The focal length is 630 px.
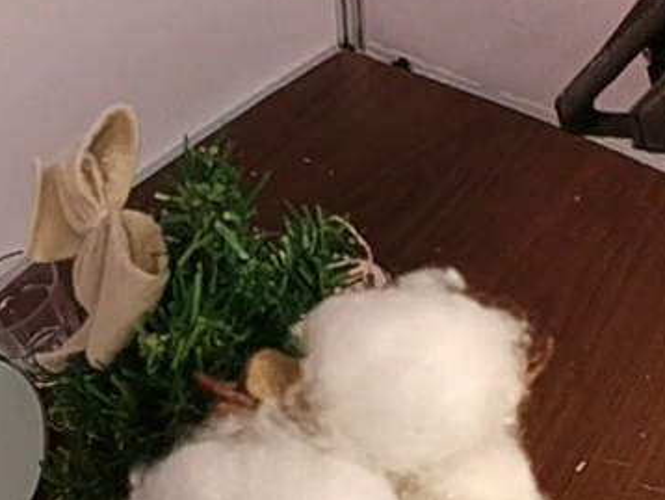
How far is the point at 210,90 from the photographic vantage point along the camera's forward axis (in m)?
0.727

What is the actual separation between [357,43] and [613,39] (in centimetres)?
68.9

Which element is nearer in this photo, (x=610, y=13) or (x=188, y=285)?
(x=188, y=285)

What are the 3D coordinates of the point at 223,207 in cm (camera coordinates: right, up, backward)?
(-3.4, 1.3, -19.1)

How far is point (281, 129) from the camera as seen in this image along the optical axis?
2.330 ft

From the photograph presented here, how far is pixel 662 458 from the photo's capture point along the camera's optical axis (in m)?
0.392

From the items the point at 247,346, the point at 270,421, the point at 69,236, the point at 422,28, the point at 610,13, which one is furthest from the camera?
the point at 422,28

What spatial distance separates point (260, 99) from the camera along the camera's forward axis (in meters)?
0.761

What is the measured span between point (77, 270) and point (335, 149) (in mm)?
483

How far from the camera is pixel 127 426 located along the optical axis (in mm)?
180

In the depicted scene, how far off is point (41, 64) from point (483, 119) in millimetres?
480

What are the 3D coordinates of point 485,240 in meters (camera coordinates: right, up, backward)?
(0.140, 0.009, -0.559)

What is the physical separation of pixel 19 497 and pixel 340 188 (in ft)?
1.347

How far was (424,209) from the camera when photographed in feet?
1.954

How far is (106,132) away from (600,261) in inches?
17.88

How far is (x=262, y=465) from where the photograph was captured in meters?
0.081

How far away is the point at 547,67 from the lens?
27.90 inches

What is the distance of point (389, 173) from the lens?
63.6cm

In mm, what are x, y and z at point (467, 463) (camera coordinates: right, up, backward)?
(20, -32, -88)

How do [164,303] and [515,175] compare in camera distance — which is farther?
[515,175]

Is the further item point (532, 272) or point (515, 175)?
point (515, 175)

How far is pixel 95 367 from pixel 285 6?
2.172 feet

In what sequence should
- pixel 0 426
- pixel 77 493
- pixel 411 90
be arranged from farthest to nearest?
pixel 411 90
pixel 0 426
pixel 77 493
